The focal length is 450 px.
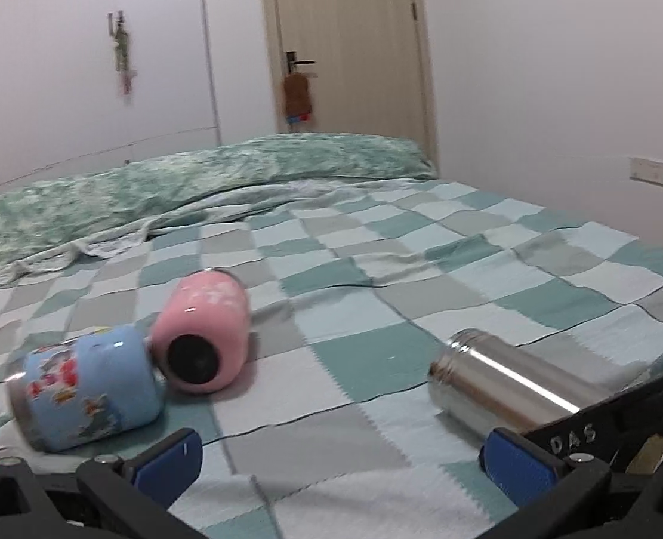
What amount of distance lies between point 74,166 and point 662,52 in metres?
2.500

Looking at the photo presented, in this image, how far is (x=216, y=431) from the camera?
296 mm

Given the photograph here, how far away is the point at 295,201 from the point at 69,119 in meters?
1.539

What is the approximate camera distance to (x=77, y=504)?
0.078 metres

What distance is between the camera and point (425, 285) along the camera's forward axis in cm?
51.1

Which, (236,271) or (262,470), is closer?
(262,470)

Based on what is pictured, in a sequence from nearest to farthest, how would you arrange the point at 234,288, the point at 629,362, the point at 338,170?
the point at 629,362 → the point at 234,288 → the point at 338,170

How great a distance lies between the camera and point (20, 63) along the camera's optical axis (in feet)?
5.307

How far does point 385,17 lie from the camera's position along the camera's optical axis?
221.1cm

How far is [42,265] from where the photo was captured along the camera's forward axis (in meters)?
0.813

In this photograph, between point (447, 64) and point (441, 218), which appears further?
point (447, 64)

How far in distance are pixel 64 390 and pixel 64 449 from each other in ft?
0.177

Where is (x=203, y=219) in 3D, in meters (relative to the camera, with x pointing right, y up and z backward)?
(-0.278, 0.112, -0.944)

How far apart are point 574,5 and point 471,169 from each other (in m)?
1.105

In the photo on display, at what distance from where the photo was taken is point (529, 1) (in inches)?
62.49

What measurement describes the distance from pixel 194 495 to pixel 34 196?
112.8 centimetres

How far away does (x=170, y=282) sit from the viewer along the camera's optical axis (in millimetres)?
625

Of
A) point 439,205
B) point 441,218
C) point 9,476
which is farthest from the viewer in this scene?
point 439,205

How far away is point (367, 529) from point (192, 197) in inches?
35.51

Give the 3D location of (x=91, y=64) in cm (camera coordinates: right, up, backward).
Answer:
(-114.8, 102.0, -176.4)

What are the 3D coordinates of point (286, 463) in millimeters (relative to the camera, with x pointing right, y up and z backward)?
(-29, -119, -256)

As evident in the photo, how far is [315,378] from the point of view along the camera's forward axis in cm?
35.0

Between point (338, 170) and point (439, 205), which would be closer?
point (439, 205)
